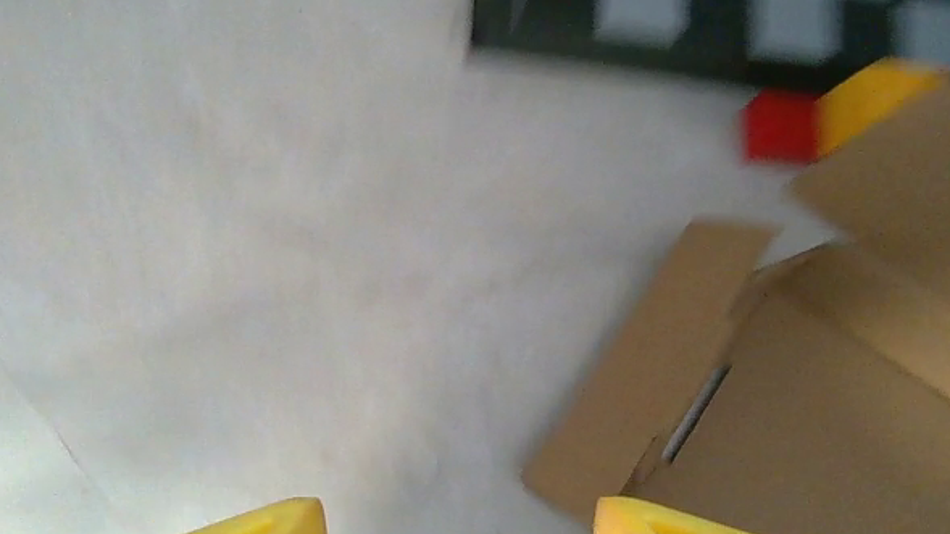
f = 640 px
Relative to the red block at (778, 120), the gripper is on the left.
camera-frame move from the red block at (778, 120) to the yellow brick at (878, 89): 2.9cm to the right, 0.5cm up and 3.4cm back
